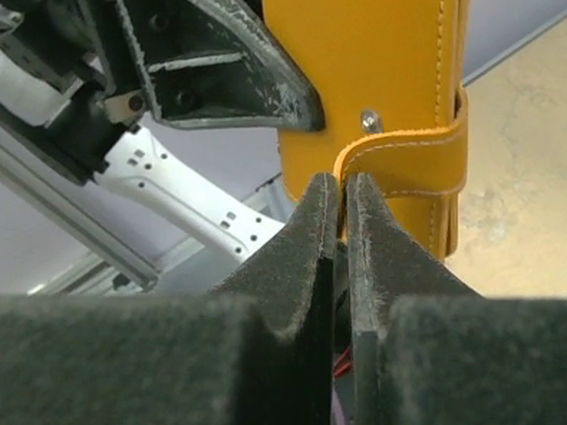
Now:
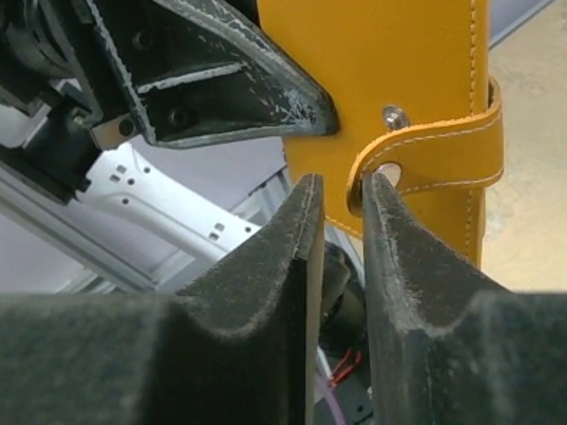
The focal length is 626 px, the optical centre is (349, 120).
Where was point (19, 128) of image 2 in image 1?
[46, 106]
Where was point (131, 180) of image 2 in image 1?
[148, 164]
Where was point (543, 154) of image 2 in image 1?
[550, 165]
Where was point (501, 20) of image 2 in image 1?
[514, 34]
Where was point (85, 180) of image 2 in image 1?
[103, 162]
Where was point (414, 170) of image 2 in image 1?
moved
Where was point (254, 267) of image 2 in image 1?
on the gripper
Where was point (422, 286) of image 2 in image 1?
on the gripper
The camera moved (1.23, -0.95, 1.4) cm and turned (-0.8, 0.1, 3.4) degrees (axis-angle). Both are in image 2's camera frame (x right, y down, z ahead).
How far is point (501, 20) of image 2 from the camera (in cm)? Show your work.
Match in image 1: (514, 34)
Lens distortion: small
Corrected for the turn = (514, 34) rotated by (0.8, -0.1, -3.4) degrees = (508, 15)
Disparity in x = 508 - 501 = 7 px, too small to triangulate
Depth by eye: about 90.5 cm
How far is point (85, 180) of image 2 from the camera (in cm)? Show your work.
Match in image 1: (103, 162)
Lens distortion: small
Corrected for the turn = (103, 162) rotated by (0.8, -0.1, -3.4) degrees = (105, 168)
Disparity in x = 105 - 85 = 20 px
Pixels from centre = 105 - 349 = -244 px
Depth = (focal length * move right - pixels from centre * move ahead) / disparity = (626 * 1.23 - (-244) * 1.4) / 20 = (769.98 - (-341.6)) / 20 = 1111.58 / 20 = 55.6 cm
